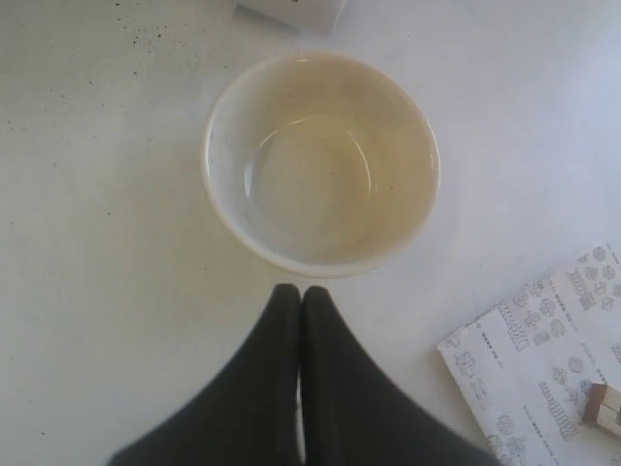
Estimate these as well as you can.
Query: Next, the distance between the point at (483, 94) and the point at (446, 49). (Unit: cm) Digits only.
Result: 5
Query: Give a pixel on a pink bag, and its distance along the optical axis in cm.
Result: Not in the image.
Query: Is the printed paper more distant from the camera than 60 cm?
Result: Nope.
